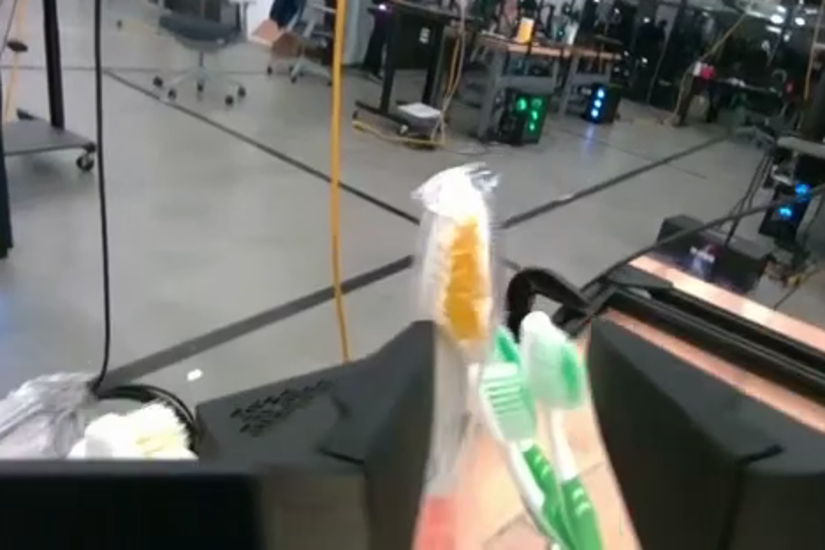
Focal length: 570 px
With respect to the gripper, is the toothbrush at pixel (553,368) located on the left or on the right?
right
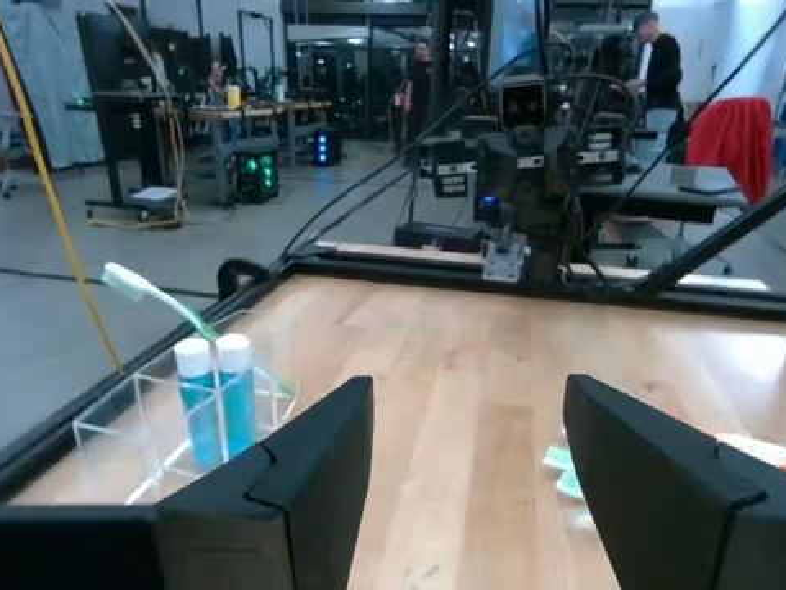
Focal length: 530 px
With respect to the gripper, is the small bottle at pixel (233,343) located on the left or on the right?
left
